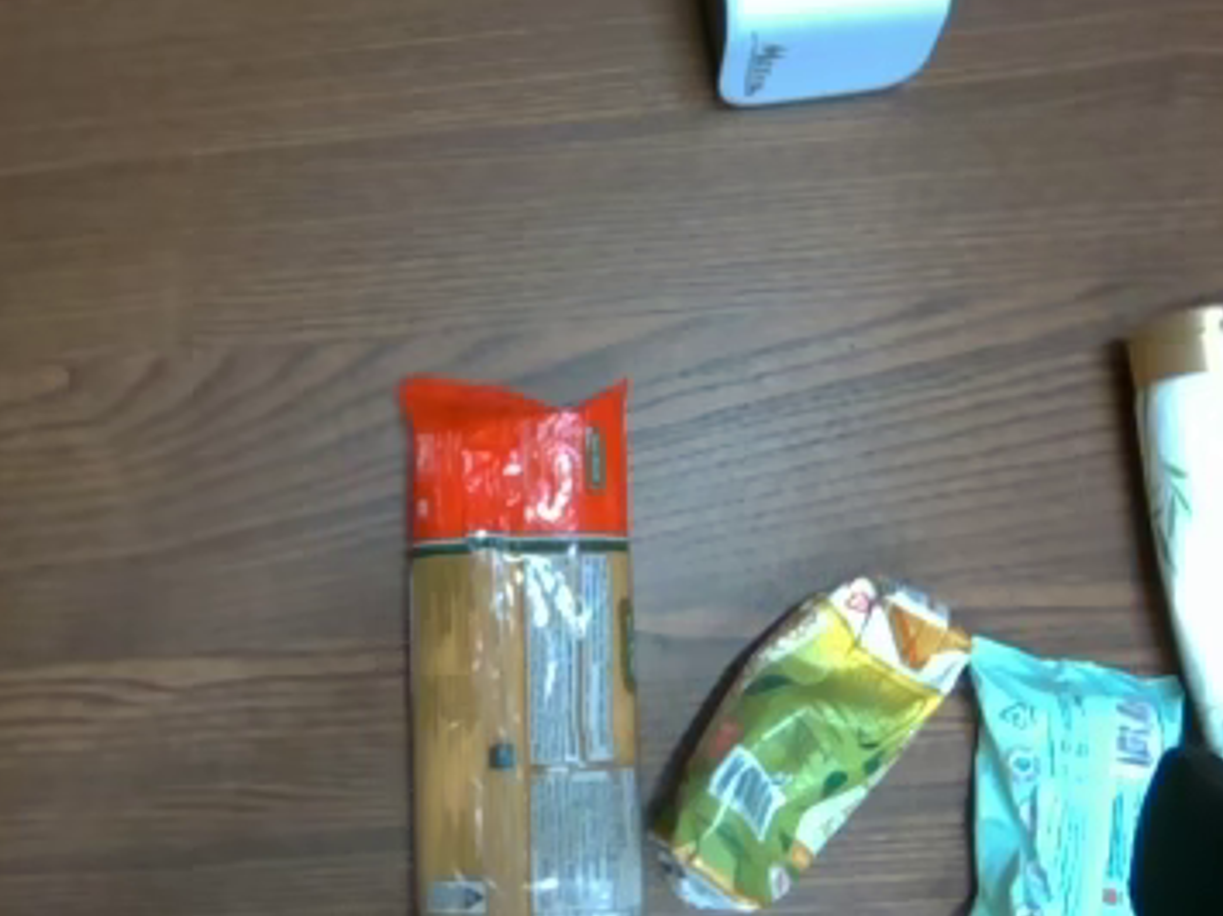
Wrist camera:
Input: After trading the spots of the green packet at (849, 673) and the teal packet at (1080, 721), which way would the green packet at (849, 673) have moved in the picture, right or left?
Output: right
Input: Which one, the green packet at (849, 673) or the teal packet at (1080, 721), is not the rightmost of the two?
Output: the green packet
